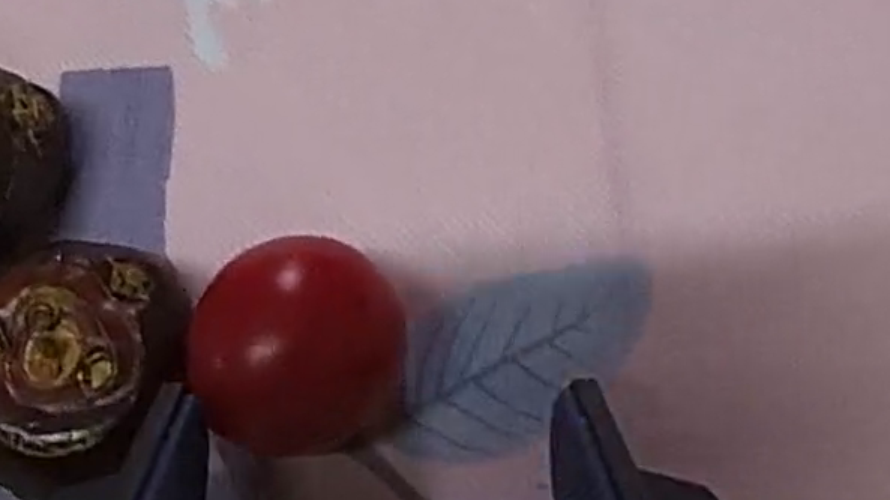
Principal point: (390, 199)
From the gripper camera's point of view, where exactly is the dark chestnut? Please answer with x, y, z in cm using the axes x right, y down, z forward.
(-4.8, 2.9, 12.8)

